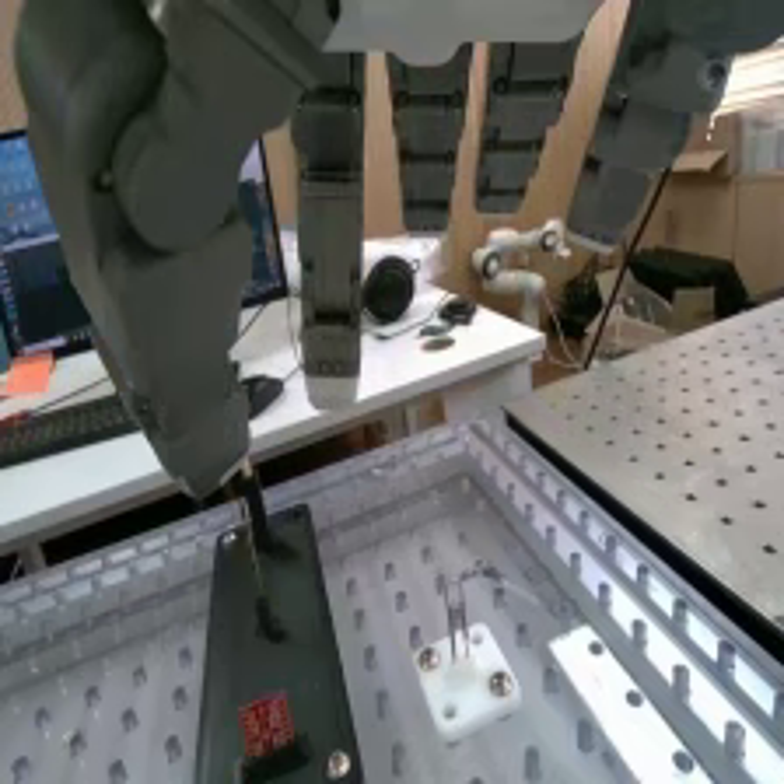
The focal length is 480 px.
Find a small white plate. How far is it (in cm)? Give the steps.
Location: (470, 701)
Opposite edges: (426, 699), (504, 660)
Size in the image = sqrt((504 - 426)**2 + (699 - 660)**2) = 87 px
Physical size ~ 3.9 cm
Distance = focal length * physical size / size in the image = 480 * 3.9 / 87 = 21.5 cm
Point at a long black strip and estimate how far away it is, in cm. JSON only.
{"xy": [267, 631], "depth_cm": 26.4}
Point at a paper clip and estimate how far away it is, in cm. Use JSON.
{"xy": [460, 617], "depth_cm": 25.7}
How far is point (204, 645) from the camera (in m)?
0.263
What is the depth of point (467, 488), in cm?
35.7
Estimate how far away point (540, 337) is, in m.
0.788
